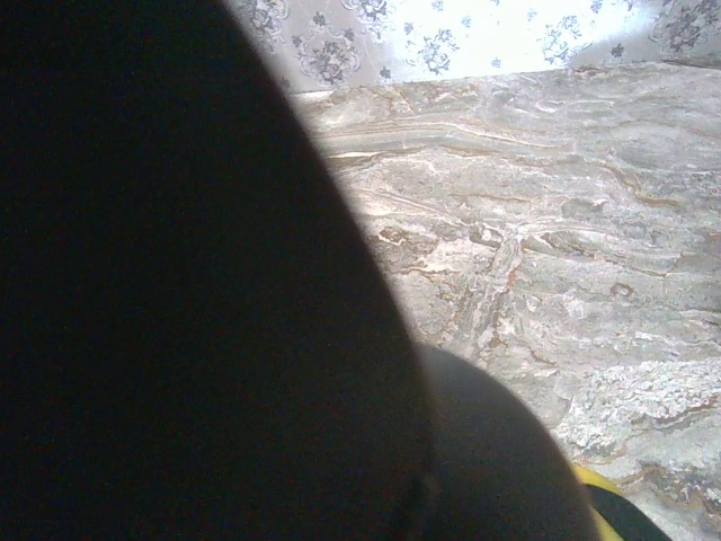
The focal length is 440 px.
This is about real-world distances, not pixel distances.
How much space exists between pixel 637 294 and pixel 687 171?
13.1 cm

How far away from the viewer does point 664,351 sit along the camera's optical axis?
28.4 centimetres

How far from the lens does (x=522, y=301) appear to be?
321mm

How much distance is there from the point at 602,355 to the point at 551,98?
0.880 ft

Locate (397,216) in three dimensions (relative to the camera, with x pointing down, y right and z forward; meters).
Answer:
(-0.047, 0.031, 0.384)

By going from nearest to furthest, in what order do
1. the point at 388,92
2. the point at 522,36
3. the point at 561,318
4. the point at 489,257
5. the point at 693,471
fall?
the point at 693,471 < the point at 561,318 < the point at 489,257 < the point at 522,36 < the point at 388,92

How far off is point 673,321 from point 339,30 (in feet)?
1.28

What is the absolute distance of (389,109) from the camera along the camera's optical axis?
0.46 meters

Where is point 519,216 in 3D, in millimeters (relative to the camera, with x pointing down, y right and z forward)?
(-44, 130, 361)

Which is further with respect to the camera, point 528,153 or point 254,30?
point 254,30

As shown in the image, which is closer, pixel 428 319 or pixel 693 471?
pixel 693 471

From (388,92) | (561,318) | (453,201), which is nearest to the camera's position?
(561,318)

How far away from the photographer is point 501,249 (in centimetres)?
34.8

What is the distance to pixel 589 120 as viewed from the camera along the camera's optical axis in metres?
0.41

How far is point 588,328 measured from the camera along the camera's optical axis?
301 millimetres

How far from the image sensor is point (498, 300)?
1.065ft

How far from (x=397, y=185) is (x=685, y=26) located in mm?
310

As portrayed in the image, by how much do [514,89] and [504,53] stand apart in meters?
0.04

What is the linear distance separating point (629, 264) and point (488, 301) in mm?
107

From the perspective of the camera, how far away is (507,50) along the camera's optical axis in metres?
0.44

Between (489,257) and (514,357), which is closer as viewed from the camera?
(514,357)

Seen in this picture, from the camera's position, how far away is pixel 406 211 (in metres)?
0.39

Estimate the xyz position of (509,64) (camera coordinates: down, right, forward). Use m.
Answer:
(-0.214, 0.154, 0.454)
